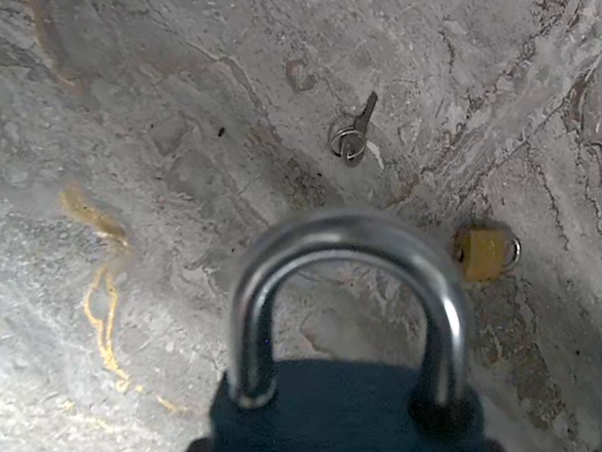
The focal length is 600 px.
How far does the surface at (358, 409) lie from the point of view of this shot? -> 8.6 cm
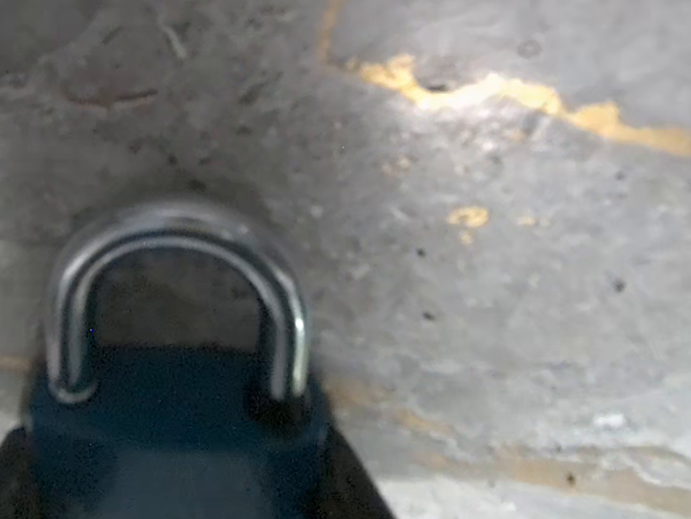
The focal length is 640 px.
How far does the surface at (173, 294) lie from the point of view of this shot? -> 8.3 cm
